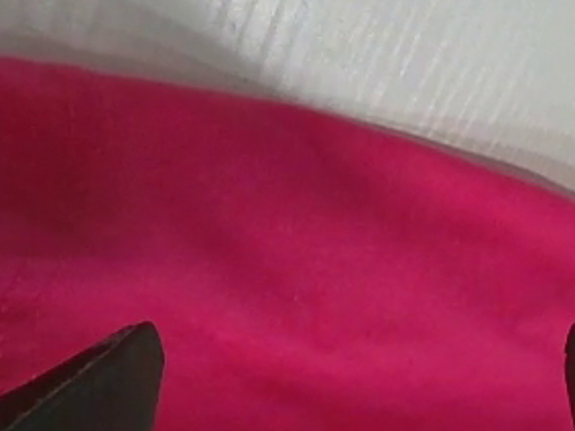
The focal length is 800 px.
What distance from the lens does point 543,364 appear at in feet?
0.834

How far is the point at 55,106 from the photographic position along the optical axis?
145mm

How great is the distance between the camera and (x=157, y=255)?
17.7cm

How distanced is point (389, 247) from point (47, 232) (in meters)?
0.084

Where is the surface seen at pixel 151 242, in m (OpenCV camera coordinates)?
(-0.030, 0.006, 0.175)

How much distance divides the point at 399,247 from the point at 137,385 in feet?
0.284

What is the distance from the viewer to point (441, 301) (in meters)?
0.220

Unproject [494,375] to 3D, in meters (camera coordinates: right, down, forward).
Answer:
(0.064, 0.050, 0.246)

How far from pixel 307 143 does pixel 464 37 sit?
0.151 ft

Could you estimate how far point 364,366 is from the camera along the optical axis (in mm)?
221

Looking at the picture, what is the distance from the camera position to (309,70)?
175 mm

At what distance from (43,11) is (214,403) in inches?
4.07

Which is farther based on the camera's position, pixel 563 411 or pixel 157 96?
pixel 563 411

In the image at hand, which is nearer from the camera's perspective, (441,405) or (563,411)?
(441,405)

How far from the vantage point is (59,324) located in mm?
173

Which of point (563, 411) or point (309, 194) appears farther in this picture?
point (563, 411)

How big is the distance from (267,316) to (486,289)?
0.067 m

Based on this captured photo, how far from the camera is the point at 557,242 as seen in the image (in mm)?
226

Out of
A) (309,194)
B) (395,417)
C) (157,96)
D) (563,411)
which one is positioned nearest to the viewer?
(157,96)

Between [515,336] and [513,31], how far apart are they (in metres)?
0.097

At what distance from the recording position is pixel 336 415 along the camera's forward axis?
0.223 m

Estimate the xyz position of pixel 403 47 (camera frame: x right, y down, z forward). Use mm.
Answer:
(25, -38, 182)

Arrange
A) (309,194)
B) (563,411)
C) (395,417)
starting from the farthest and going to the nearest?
(563,411), (395,417), (309,194)
